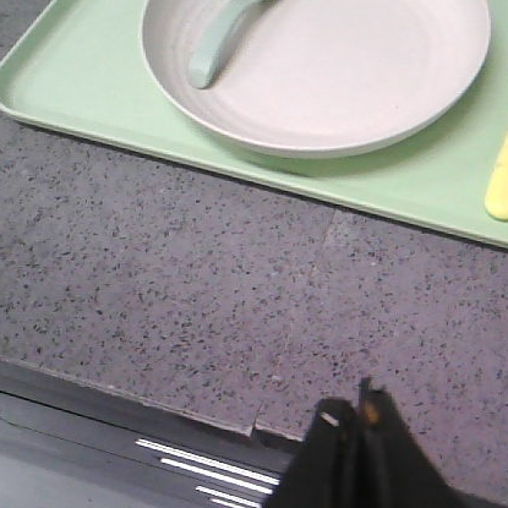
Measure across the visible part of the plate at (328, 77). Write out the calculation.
Physical size ≈ 19.3 cm
Edge pixels: (154, 78), (474, 78)
Apparent size = 474 - 154 = 320 px
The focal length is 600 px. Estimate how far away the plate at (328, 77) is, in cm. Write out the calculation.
Distance = focal length * physical size / apparent size = 600 * 19.3 / 320 = 36.2 cm
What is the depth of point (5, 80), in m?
0.393
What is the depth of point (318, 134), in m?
0.376
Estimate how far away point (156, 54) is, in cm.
38.1
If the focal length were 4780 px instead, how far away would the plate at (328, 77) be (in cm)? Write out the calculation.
Distance = focal length * physical size / apparent size = 4780 * 19.3 / 320 = 288.3 cm
